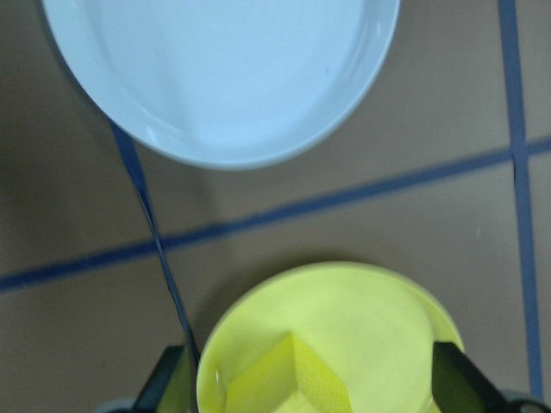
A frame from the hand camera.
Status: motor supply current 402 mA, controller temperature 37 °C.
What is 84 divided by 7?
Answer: 84 divided by 7 is 12.
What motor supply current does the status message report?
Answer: 402 mA
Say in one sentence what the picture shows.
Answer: A camera view looks down past dark gripper fingers at a pale blue plate, a yellow plate and a yellow block, over a tiled surface with blue lines.
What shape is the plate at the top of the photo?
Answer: The plate at the top is round.
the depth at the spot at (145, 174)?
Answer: 251 mm
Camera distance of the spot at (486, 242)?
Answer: 267 mm
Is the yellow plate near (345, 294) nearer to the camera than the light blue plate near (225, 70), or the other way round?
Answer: The light blue plate
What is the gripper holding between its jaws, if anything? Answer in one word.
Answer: Unclear
